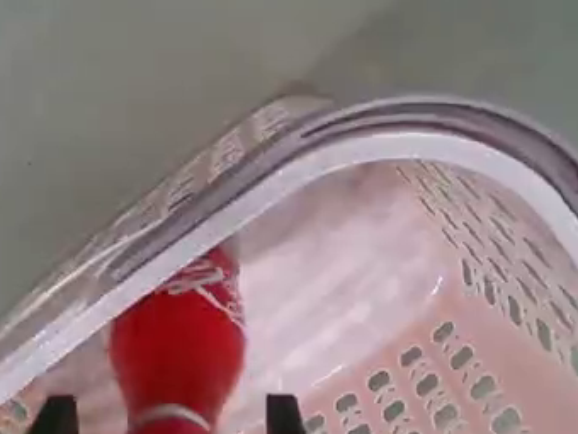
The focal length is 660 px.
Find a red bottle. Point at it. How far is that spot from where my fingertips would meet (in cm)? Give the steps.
Where the fingertips would meet: at (175, 419), depth ~ 15.6 cm
Red bottle: at (181, 339), depth ~ 25.7 cm
Forward = object depth - fingertip depth = 25.7 - 15.6 = 10.1 cm
Right of the fingertips ~ -0.3 cm
Down from the fingertips ~ 0.4 cm
Distance = sqrt(forward**2 + right**2 + down**2) = sqrt(10.1**2 + (-0.3)**2 + 0.4**2) = 10.1 cm
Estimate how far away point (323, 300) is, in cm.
36.7
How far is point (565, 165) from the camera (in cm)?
17.1
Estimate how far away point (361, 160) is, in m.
0.164
